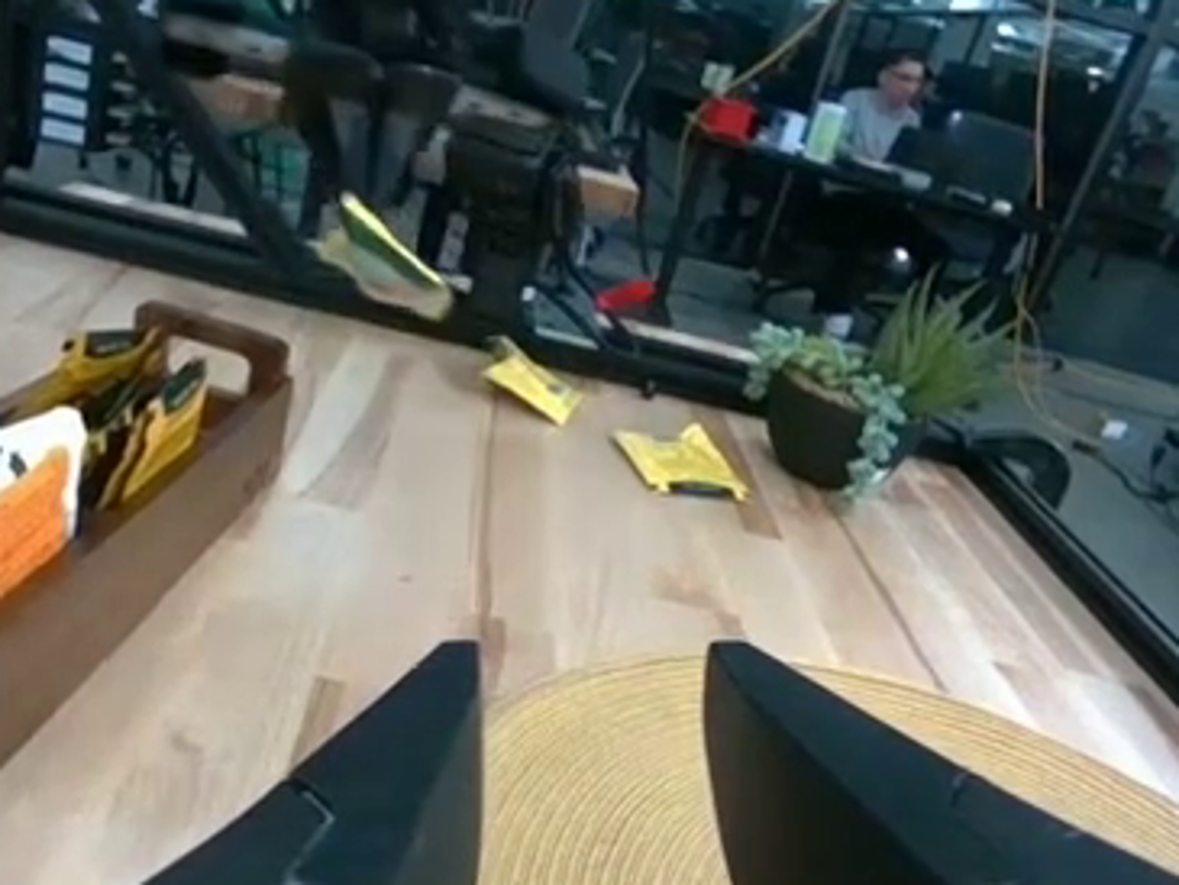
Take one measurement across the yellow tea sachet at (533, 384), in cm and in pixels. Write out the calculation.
True span ≈ 6.2 cm
Opposite edges: (495, 359), (573, 411)
Span in pixels = √((573 − 495)² + (411 − 359)²) = 94 px
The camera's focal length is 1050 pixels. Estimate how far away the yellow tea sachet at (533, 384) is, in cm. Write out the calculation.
Depth = focal length × true span ÷ span in pixels = 1050 × 6.2 ÷ 94 = 69.3 cm
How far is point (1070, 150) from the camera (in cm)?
391.9
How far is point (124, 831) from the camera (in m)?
0.28
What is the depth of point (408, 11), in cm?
44.5
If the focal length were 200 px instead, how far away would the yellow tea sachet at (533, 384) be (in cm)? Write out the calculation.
Depth = focal length × true span ÷ span in pixels = 200 × 6.2 ÷ 94 = 13.2 cm
